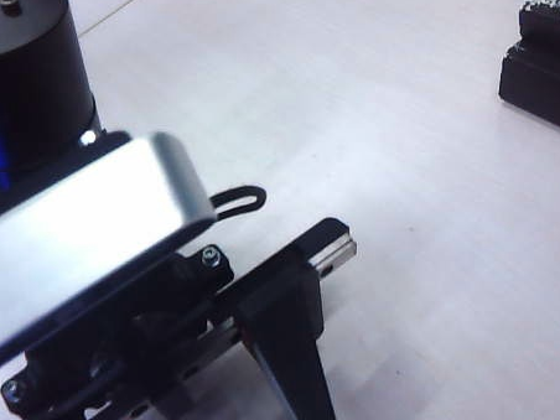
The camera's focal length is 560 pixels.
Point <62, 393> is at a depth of 6.8 in.
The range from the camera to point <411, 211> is 10.6 in.
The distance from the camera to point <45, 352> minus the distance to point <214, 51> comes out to -9.5 in.
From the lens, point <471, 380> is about 8.4 in away.
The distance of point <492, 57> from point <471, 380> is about 7.3 in.
